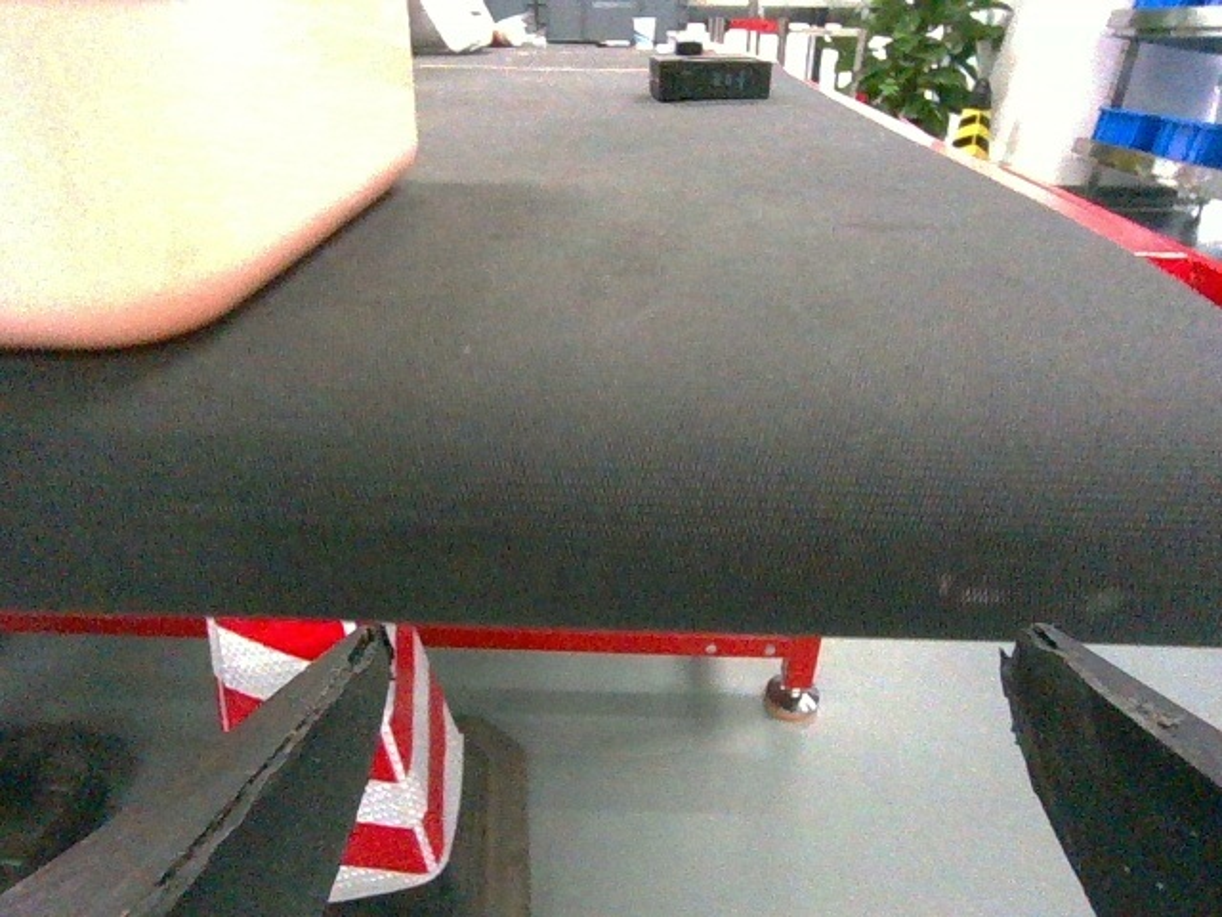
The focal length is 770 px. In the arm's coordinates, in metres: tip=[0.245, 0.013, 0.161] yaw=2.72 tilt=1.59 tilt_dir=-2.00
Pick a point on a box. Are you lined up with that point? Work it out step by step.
Box: at (172, 153)
Going straight down, the gripper lands at: (682, 778)
Offset right in the picture ≈ -0.139 m
Offset up in the picture ≈ 0.154 m
Picture right, in the arm's axes = (cos(yaw), sin(yaw)) = (cos(2.72), sin(2.72)) = (-0.912, 0.409)
Picture up, in the arm's axes = (-sin(yaw), cos(yaw)) = (-0.409, -0.912)
Move = offset right × picture right + offset up × picture up = -0.139 × (-0.912, 0.409) + 0.154 × (-0.409, -0.912) = (0.064, -0.197) m
Goal = tip + move = (0.245, 0.013) + (0.064, -0.197) = (0.309, -0.184) m
Length of the move = √(0.064² + (-0.197)²) = 0.207 m
Lined up (within 0.02 m)? 0.207 ≥ 0.02, so no
